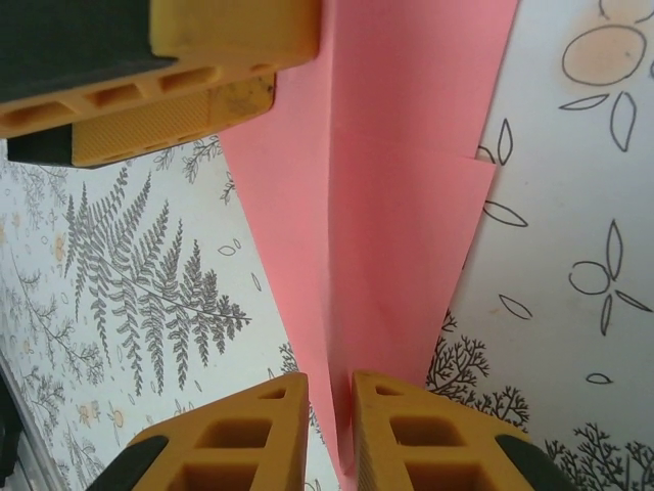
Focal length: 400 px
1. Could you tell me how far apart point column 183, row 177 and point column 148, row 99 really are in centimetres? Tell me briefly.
approx 9 centimeters
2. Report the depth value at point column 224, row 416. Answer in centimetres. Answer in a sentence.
Its depth is about 7 centimeters.
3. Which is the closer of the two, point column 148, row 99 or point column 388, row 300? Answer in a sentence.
Pretty sure it's point column 148, row 99.
